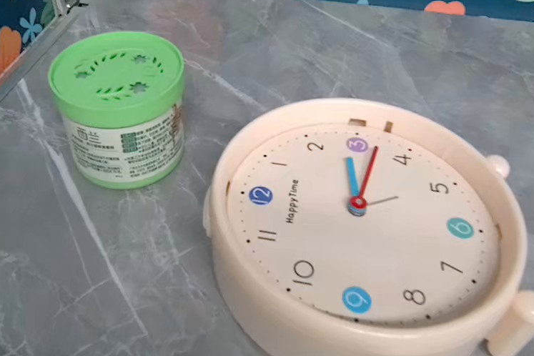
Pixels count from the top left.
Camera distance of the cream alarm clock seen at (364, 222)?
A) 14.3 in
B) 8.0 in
B)
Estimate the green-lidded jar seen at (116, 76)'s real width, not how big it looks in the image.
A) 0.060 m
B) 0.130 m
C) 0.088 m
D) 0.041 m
A)
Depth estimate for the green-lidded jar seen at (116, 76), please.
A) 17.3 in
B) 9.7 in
B)
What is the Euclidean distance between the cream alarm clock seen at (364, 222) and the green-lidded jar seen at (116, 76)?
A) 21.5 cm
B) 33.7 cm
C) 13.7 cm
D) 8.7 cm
C)
